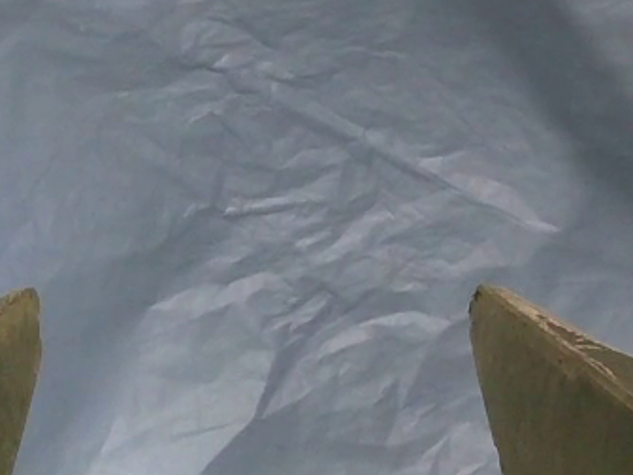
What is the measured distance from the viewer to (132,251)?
1.296 ft

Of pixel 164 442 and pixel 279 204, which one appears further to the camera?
pixel 279 204

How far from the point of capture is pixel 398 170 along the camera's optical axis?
0.455m

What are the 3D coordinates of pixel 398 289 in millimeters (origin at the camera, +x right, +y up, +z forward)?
(46, -29, 422)

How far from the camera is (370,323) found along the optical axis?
409mm

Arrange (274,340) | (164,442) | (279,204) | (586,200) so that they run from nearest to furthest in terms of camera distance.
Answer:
1. (164,442)
2. (274,340)
3. (279,204)
4. (586,200)

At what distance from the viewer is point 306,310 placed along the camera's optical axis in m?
0.405

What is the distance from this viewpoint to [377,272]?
1.392 feet

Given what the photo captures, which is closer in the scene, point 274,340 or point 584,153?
point 274,340

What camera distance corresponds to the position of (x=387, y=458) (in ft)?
1.247

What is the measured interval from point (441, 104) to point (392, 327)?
0.159m

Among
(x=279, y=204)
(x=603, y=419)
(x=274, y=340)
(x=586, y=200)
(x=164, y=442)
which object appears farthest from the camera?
(x=586, y=200)

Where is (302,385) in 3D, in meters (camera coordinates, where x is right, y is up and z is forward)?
(-0.008, -0.077, 0.387)

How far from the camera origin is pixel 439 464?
384 millimetres

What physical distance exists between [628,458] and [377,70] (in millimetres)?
416

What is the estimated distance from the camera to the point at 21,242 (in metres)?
0.382

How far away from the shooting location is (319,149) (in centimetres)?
44.9

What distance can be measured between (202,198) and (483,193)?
0.569 ft

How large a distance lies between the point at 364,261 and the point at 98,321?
0.497ft

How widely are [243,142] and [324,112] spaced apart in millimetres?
58

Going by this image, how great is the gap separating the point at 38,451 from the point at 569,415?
0.303m

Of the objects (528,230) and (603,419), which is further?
(528,230)

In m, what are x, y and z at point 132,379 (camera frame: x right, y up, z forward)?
(-0.093, -0.072, 0.368)
